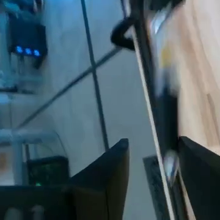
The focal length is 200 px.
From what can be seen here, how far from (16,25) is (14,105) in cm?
240.8

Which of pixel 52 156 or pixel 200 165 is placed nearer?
pixel 200 165

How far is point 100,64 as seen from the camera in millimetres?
2174

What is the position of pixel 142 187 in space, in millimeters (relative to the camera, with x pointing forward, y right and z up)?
(1643, 279, -654)

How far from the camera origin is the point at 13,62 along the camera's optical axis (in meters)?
3.60

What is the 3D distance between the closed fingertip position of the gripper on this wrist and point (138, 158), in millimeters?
1643

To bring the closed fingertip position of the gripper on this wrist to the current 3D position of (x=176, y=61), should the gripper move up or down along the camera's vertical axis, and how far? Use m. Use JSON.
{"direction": "up", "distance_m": 0.117}

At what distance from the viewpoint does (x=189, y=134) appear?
359 mm

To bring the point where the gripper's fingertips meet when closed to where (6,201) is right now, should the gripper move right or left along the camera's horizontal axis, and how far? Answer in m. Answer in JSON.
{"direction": "left", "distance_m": 0.042}

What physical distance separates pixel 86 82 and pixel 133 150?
1075mm

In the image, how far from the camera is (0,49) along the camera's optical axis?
3372 millimetres

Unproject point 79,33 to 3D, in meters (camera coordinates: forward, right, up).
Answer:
(2.563, -0.378, 0.965)

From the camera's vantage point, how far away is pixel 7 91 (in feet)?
12.21

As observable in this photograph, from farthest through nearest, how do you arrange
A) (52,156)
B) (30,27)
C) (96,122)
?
(30,27), (52,156), (96,122)

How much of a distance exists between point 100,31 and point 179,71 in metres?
1.96

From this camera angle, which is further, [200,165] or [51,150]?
[51,150]

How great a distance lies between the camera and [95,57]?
2269 mm

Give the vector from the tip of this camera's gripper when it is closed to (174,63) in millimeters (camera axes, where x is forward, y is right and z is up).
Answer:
(281, 107, 115)

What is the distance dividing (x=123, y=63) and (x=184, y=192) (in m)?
1.61

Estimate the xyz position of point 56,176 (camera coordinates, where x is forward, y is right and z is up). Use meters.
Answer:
(2.736, -0.704, -0.896)

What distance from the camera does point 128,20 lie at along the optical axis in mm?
445

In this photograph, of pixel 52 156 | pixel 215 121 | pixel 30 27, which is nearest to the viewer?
pixel 215 121

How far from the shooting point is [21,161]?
3190mm

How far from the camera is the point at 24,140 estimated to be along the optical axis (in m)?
3.25

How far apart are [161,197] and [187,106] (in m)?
0.53

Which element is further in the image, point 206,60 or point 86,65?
point 86,65
